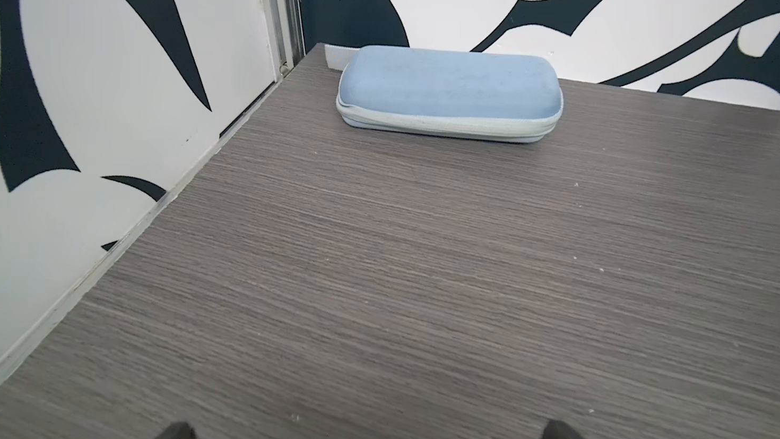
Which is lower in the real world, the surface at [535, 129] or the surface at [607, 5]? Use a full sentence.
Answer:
Of the surface at [535, 129] and the surface at [607, 5], the surface at [535, 129] is lower.
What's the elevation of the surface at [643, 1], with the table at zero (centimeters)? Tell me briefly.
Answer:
The surface at [643, 1] is 6.6 cm above the table.
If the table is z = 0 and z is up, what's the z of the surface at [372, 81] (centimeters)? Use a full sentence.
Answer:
Measured up from the table, the surface at [372, 81] is at 4.2 cm.
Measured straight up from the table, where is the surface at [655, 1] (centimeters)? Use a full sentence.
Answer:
Relative to the table, the height of the surface at [655, 1] is 6.6 cm.
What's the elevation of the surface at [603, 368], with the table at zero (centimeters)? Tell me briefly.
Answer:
The surface at [603, 368] is 0.0 cm above the table.
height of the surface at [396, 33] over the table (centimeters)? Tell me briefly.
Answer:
The surface at [396, 33] is 2.1 cm above the table.
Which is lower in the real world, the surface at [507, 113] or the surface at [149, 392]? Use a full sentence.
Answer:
Of the surface at [507, 113] and the surface at [149, 392], the surface at [149, 392] is lower.
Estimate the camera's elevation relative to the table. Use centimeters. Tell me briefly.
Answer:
The camera is 16.8 cm above the table.
